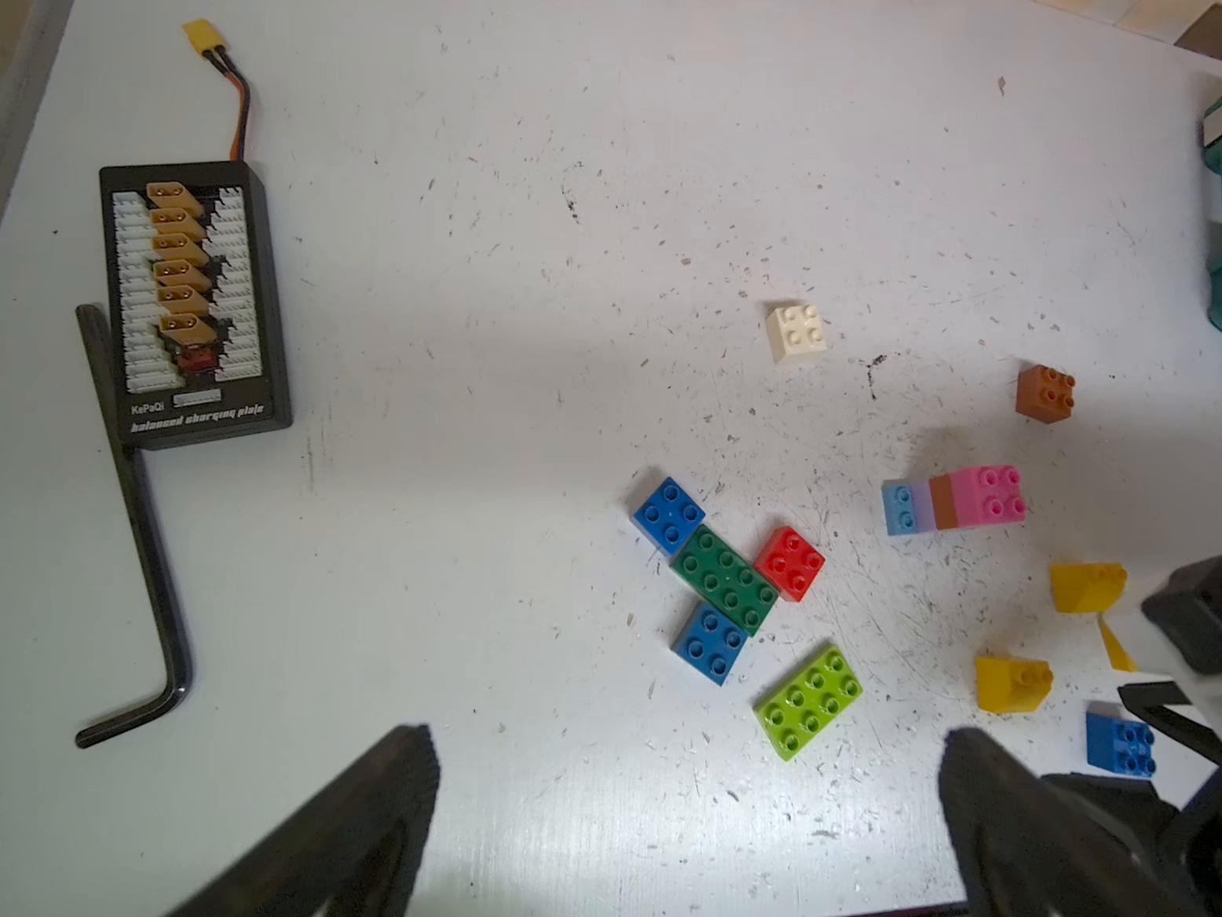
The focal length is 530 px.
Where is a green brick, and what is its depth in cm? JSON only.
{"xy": [819, 691], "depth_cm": 31.4}
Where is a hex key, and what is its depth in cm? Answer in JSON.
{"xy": [138, 715], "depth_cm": 24.5}
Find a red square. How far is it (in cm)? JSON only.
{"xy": [788, 561], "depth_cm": 31.8}
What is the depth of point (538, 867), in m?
0.274
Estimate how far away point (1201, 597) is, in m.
0.206
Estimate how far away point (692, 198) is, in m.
0.376
